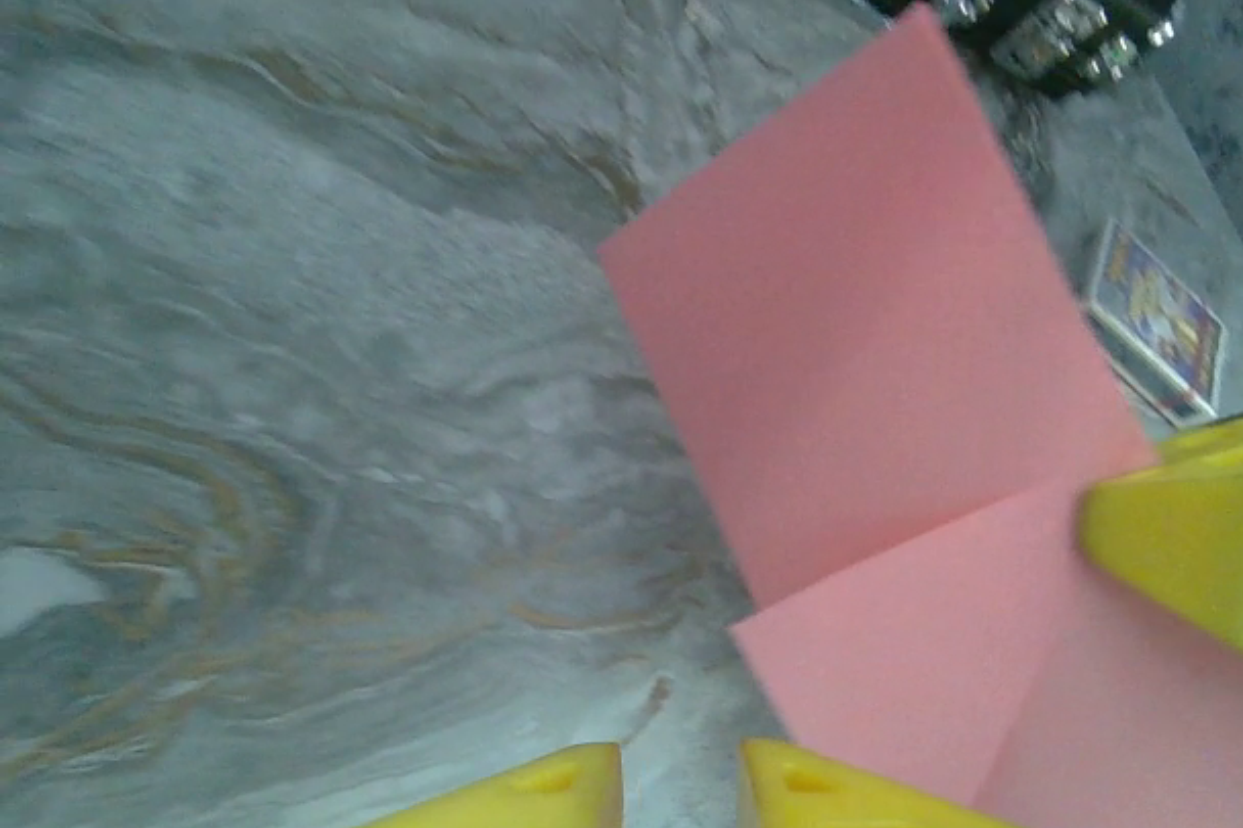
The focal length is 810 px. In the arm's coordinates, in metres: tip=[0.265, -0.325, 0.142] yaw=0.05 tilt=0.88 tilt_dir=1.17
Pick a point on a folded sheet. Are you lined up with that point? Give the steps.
Folded sheet: at (882, 338)
Where the gripper would land if lowered vertically: (442, 769)
Gap right in the picture ≈ 0.069 m
Gap up in the picture ≈ 0.090 m
Picture right, in the arm's axes = (cos(yaw), sin(yaw)) = (cos(0.05), sin(0.05)) = (0.999, 0.050)
Picture up, in the arm's axes = (-sin(yaw), cos(yaw)) = (-0.050, 0.999)
Move = gap right × picture right + gap up × picture up = 0.069 × (0.999, 0.050) + 0.090 × (-0.050, 0.999) = (0.064, 0.093) m
Goal = tip + move = (0.265, -0.325) + (0.064, 0.093) = (0.329, -0.232) m
Distance to move = √(0.064² + 0.093²) = 0.113 m
Lined up (within 0.02 m)? 0.113 ≥ 0.02, so no
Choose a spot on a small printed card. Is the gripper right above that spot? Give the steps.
Small printed card: at (1158, 317)
Where the gripper would land if lowered vertically: (442, 769)
Gap right in the picture ≈ 0.304 m
Gap up in the picture ≈ 0.192 m
Picture right, in the arm's axes = (cos(yaw), sin(yaw)) = (cos(0.05), sin(0.05)) = (0.999, 0.050)
Picture up, in the arm's axes = (-sin(yaw), cos(yaw)) = (-0.050, 0.999)
Move = gap right × picture right + gap up × picture up = 0.304 × (0.999, 0.050) + 0.192 × (-0.050, 0.999) = (0.294, 0.207) m
Goal = tip + move = (0.265, -0.325) + (0.294, 0.207) = (0.559, -0.118) m
Distance to move = √(0.294² + 0.207²) = 0.360 m
Lined up (within 0.02 m)? 0.360 ≥ 0.02, so no
